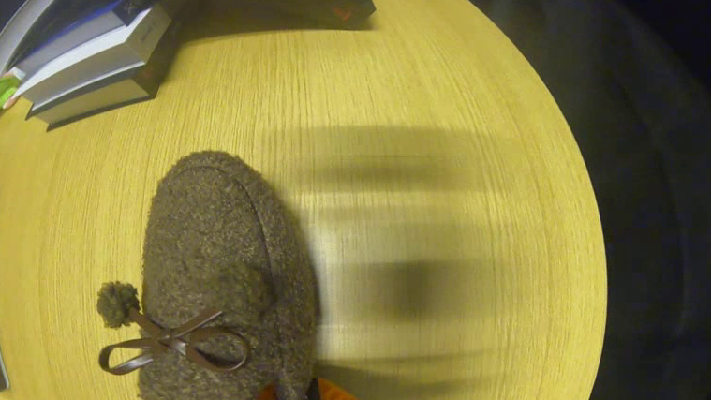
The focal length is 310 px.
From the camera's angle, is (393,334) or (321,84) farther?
(321,84)

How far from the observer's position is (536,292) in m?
0.17

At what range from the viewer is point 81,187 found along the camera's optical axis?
0.623 feet

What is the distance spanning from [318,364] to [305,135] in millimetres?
168

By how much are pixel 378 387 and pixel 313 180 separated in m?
0.15

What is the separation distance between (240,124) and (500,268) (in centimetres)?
20.8

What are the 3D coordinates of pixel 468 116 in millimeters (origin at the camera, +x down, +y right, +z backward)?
(-75, 86, -215)

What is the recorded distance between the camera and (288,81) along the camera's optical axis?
0.22 metres

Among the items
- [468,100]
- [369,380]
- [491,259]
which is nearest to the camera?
[369,380]

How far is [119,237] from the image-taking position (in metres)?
0.18

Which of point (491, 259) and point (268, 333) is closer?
point (268, 333)

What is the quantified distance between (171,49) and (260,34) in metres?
0.09

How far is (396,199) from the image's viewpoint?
189 mm

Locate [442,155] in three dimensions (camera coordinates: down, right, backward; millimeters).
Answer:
(-36, 59, -201)

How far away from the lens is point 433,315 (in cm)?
16.4

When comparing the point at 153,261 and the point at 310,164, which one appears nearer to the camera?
the point at 153,261

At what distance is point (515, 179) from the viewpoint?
198 millimetres

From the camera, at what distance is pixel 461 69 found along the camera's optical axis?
235 millimetres

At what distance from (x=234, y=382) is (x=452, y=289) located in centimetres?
13.2

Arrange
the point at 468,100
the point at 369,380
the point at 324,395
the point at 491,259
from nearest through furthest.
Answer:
1. the point at 324,395
2. the point at 369,380
3. the point at 491,259
4. the point at 468,100

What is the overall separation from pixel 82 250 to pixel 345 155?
0.723 ft

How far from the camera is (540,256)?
0.18 meters

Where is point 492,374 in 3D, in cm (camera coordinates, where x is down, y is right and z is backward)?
(11.6, 9.4, -15.0)
